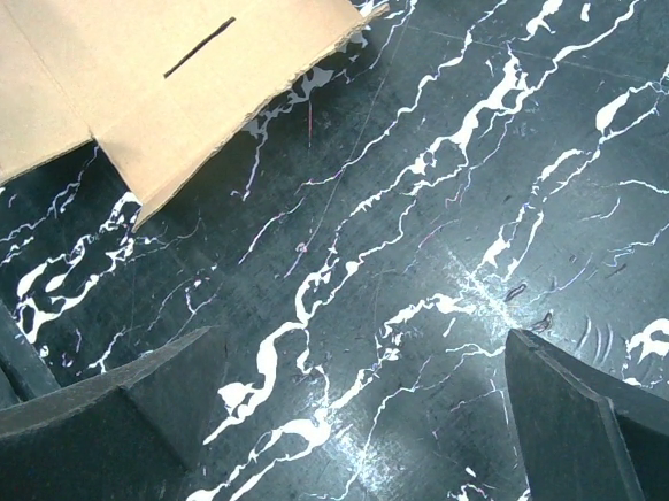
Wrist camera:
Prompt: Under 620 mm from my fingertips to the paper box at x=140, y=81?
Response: yes

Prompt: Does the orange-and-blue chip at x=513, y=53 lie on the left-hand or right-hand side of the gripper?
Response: This photo doesn't show any orange-and-blue chip.

